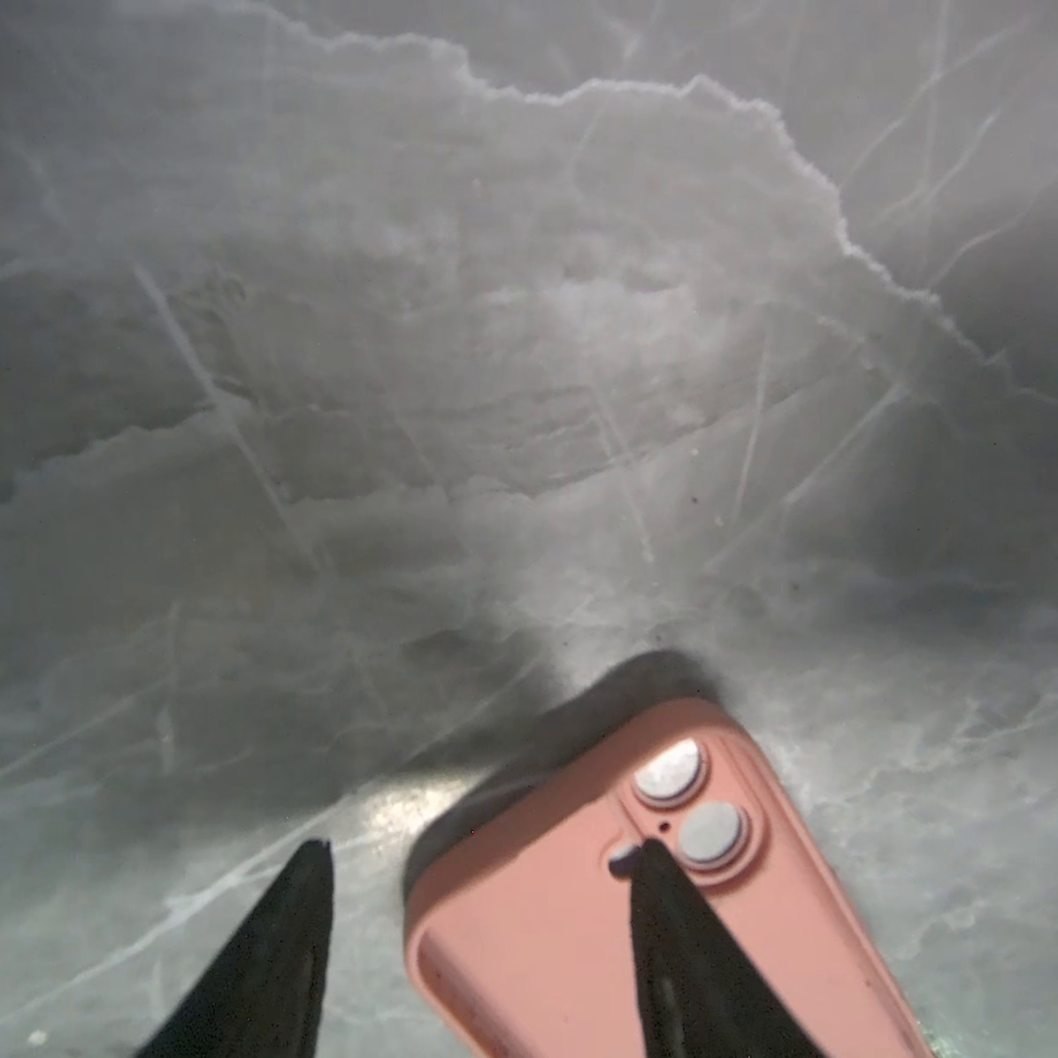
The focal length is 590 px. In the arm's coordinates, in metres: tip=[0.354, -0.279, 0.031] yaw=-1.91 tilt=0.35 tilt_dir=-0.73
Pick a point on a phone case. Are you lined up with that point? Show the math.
Phone case: pixel (517, 908)
Spot straight below the gripper: (467, 810)
Offset right in the picture ≈ 0.010 m
Offset up in the picture ≈ -0.019 m
Picture right, in the arm's axes = (cos(yaw), sin(yaw)) = (cos(-1.91), sin(-1.91)) = (-0.333, -0.943)
Picture up, in the arm's axes = (-sin(yaw), cos(yaw)) = (0.943, -0.333)
Move = offset right × picture right + offset up × picture up = 0.010 × (-0.333, -0.943) + (-0.019) × (0.943, -0.333) = (-0.021, -0.003) m
Goal = tip + move = (0.354, -0.279) + (-0.021, -0.003) = (0.333, -0.282) m
Length of the move = √((-0.021)² + (-0.003)²) = 0.021 m
Lined up (within 0.02 m)? 0.021 ≥ 0.02, so no
